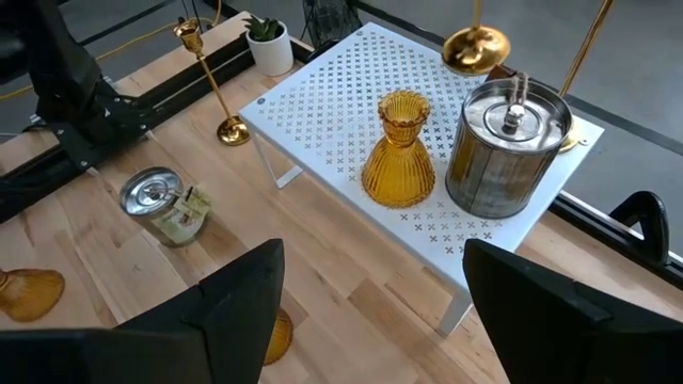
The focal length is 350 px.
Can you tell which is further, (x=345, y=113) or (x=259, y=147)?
(x=259, y=147)

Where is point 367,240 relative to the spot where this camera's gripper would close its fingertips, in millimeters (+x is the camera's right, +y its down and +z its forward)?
(17, 46, 361)

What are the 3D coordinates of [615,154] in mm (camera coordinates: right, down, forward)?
(1247, -183, 1585)

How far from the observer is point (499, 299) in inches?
3.37

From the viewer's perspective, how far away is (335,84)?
41.5 cm

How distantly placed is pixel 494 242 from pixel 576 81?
6.702ft

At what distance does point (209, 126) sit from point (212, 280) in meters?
0.603

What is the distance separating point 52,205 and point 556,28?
2593mm

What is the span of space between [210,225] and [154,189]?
98 millimetres

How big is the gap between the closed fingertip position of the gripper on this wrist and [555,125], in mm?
208

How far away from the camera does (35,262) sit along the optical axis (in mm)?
495

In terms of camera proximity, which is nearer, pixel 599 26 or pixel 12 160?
pixel 599 26

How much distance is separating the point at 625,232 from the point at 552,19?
2.290 meters

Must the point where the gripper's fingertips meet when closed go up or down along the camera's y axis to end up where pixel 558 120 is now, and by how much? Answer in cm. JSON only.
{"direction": "up", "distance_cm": 7.2}

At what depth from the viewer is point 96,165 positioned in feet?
1.927

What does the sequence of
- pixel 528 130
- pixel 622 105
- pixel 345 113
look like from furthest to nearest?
pixel 622 105 → pixel 345 113 → pixel 528 130

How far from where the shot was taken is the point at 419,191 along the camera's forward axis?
310 mm

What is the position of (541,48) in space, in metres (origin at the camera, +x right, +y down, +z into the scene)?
(1.155, -0.862, 2.028)

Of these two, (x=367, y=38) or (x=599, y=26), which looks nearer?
(x=599, y=26)

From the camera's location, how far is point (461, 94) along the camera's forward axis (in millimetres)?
390

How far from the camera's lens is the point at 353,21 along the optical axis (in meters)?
1.949

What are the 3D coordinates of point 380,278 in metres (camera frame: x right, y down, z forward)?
(0.042, 0.110, 0.440)

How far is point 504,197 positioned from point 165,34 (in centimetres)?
300.3

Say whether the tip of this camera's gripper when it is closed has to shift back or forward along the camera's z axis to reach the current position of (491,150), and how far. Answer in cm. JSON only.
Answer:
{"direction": "forward", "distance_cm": 13.2}

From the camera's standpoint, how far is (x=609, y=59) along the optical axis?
1.930m

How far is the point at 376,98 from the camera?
0.397 m

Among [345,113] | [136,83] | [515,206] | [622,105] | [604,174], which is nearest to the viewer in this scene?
[515,206]
